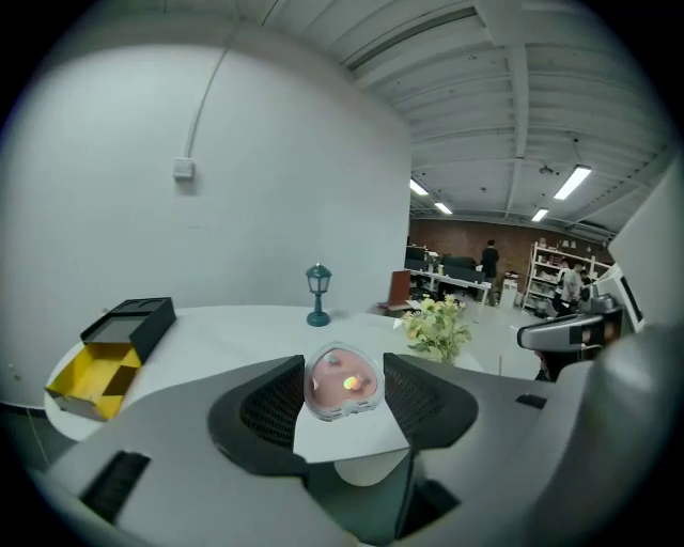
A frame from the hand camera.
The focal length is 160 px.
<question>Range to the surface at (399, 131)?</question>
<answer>Approximately 139.8 centimeters</answer>
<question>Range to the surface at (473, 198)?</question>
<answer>Approximately 340.9 centimeters</answer>
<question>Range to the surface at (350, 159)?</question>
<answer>Approximately 106.3 centimeters</answer>
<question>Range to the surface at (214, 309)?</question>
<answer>Approximately 50.9 centimeters</answer>
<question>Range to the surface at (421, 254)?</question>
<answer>Approximately 351.7 centimeters</answer>
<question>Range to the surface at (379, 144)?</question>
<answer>Approximately 123.6 centimeters</answer>
